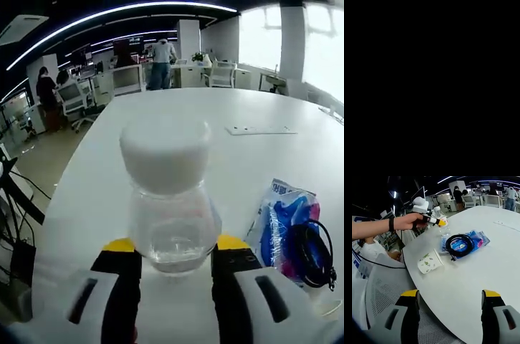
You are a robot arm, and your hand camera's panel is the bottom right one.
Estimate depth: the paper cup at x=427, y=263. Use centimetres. 24.4 cm.
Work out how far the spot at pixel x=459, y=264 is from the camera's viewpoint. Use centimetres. About 24.6 cm from the camera.
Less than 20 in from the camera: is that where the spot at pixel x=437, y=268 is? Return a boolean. true
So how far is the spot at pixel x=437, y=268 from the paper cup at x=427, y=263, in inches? 1.9 in or so.
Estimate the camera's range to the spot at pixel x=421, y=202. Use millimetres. 232 mm, roughly.
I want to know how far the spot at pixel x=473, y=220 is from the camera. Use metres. Approximately 0.429 m.
